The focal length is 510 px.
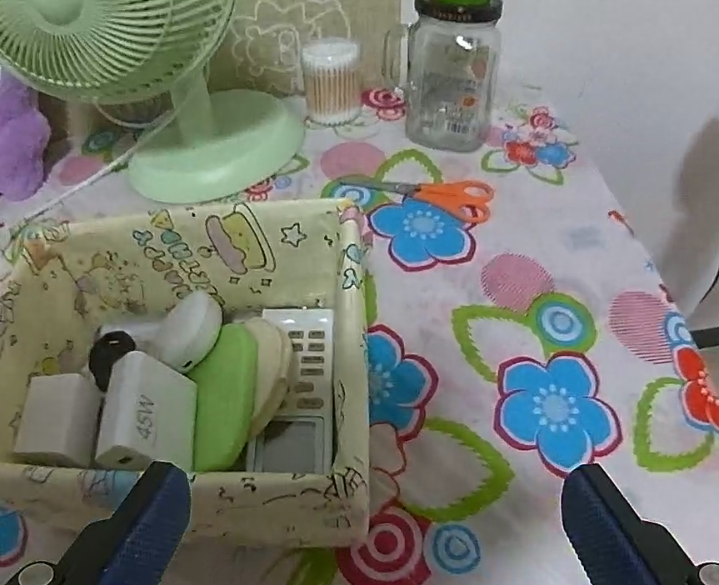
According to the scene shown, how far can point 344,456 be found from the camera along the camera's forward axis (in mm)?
176

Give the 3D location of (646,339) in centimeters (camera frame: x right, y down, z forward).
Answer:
(20.0, 3.0, 31.7)

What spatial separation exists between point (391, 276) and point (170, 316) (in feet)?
0.505

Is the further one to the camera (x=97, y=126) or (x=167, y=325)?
(x=97, y=126)

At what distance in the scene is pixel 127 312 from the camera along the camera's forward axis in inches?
12.44

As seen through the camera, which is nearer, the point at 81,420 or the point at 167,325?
the point at 81,420

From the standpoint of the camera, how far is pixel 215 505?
0.568ft

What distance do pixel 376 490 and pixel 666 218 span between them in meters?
0.739

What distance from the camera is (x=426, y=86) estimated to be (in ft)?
1.355

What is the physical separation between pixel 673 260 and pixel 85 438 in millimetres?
948

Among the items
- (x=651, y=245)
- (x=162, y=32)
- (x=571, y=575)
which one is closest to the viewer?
(x=571, y=575)

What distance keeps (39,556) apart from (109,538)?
240 millimetres

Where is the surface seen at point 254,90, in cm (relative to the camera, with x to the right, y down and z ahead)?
(-11.9, -22.9, 54.1)

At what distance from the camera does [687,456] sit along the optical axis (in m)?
0.259

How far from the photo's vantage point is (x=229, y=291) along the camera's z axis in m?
0.303

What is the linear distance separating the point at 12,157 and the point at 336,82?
34.1 cm

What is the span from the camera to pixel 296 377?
279 millimetres

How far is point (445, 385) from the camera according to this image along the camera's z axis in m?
0.303

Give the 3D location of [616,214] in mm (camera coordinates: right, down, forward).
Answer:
(220, -70, 400)

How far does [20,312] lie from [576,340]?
0.344m

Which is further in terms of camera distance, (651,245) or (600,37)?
(651,245)

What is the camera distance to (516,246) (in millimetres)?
376

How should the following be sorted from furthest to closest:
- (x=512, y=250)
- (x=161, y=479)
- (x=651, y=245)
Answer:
(x=651, y=245) > (x=512, y=250) > (x=161, y=479)
